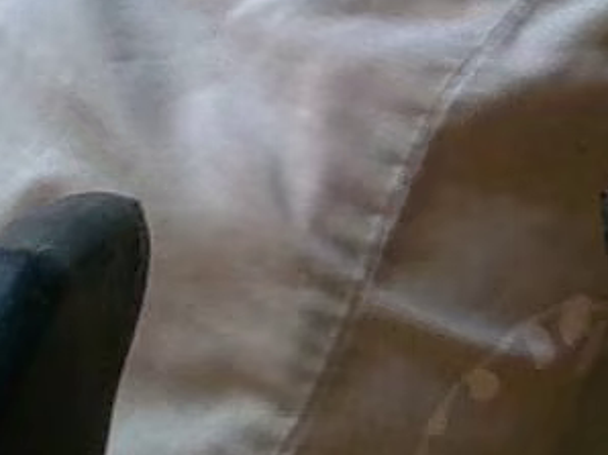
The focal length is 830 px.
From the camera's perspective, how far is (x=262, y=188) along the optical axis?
0.19 meters

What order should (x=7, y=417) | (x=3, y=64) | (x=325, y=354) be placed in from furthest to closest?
(x=3, y=64) → (x=325, y=354) → (x=7, y=417)

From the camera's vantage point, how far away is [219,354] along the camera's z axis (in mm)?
188

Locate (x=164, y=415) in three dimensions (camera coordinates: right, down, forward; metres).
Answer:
(-0.032, 0.043, 0.194)

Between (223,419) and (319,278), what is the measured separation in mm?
38

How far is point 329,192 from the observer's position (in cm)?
18.5

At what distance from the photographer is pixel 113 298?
9.1cm

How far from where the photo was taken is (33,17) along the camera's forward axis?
0.23 meters

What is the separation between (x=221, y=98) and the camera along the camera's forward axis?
20.0 centimetres

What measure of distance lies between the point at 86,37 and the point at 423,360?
0.12 meters

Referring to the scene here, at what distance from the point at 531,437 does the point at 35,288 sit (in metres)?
0.16

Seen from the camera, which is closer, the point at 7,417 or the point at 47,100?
the point at 7,417

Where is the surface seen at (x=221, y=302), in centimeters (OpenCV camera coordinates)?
(-1.8, 1.7, 18.7)

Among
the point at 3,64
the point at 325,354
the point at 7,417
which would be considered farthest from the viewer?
the point at 3,64

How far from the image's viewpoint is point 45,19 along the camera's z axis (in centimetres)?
22.4

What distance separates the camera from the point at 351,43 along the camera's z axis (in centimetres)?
19.9

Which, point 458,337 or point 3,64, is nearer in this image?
point 458,337

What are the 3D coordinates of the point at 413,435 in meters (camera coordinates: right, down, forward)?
(0.025, 0.047, 0.190)

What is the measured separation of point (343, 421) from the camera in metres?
0.19

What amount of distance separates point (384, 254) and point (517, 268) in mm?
34

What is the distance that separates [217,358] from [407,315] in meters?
0.04

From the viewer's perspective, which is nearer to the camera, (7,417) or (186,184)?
(7,417)

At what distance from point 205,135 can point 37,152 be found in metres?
0.05
